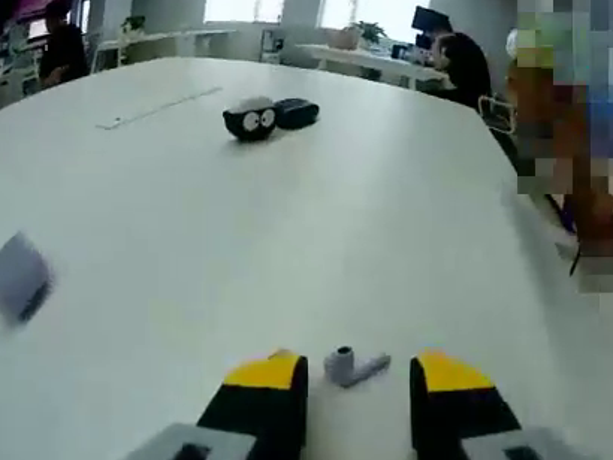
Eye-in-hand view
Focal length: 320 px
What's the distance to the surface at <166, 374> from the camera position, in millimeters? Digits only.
131
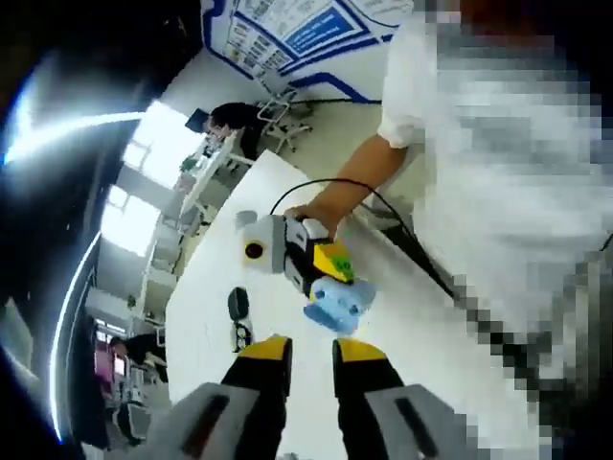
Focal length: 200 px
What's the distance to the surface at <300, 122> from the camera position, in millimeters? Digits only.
2552
